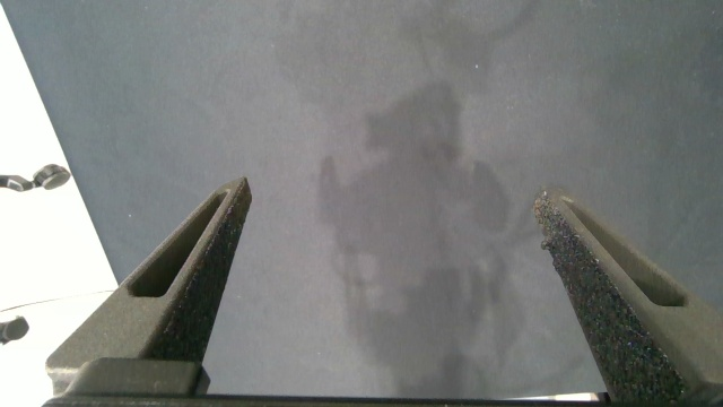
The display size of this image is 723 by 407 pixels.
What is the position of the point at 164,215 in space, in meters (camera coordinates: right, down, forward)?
(-0.157, 0.010, 0.290)

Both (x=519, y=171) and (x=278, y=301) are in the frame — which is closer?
(x=519, y=171)

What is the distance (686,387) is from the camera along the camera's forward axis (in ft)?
0.211

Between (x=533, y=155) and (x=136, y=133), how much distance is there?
0.287m

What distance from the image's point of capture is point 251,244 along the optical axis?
0.947 feet

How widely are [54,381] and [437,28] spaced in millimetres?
241

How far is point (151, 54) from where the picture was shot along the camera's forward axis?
25.7 centimetres

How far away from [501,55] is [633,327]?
197 millimetres

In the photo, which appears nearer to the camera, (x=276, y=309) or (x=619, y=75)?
(x=619, y=75)

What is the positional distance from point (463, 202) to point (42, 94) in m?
0.325

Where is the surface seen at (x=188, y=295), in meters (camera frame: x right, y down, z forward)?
(-0.037, 0.020, 0.078)

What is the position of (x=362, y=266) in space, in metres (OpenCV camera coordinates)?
(0.001, 0.048, 0.281)

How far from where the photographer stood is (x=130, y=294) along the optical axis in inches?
2.99

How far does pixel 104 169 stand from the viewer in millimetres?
286

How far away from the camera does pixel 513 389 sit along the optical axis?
0.957 ft

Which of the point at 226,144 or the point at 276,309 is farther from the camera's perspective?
the point at 276,309

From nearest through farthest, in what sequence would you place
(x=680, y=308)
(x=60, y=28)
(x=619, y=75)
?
(x=680, y=308), (x=619, y=75), (x=60, y=28)

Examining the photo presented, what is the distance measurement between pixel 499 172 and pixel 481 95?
0.053 metres

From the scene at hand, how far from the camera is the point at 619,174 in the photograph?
0.239 meters

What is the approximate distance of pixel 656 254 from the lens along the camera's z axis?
250 millimetres

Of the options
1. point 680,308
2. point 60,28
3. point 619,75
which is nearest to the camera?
point 680,308

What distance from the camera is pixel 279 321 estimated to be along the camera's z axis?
1.000 ft

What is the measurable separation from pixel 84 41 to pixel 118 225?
14.0cm
